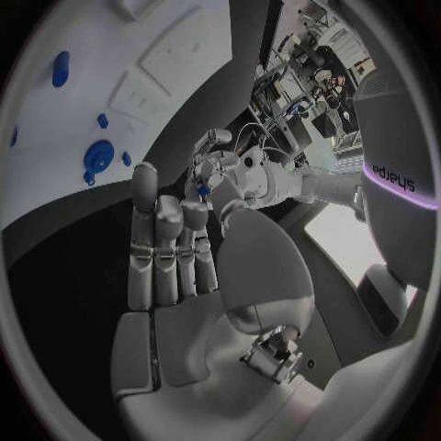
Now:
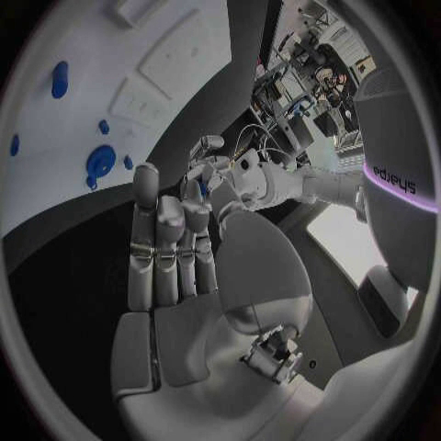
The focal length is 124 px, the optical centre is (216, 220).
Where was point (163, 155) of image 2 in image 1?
[161, 154]
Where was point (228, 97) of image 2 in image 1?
[227, 96]
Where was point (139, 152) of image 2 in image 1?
[137, 149]
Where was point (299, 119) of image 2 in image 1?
[298, 120]
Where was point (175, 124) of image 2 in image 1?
[175, 121]
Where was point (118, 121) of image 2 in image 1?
[118, 116]
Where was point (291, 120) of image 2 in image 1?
[290, 121]
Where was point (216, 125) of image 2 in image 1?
[215, 123]
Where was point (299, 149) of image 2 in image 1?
[298, 149]
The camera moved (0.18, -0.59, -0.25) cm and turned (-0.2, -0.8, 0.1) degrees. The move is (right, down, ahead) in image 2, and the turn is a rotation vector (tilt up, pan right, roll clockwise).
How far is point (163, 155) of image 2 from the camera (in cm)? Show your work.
Same point in image 1: (161, 154)
Lens distortion: too large to triangulate
Estimated depth ~ 37.4 cm
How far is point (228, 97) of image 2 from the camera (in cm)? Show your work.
Same point in image 1: (227, 96)
Lens distortion: small
With the camera's turn undone = (227, 96) rotated by (0.2, 0.8, -0.1) degrees = (229, 95)
Disparity in y = 95 - 97 = -2 px, too small to triangulate
Estimated depth ~ 35.7 cm
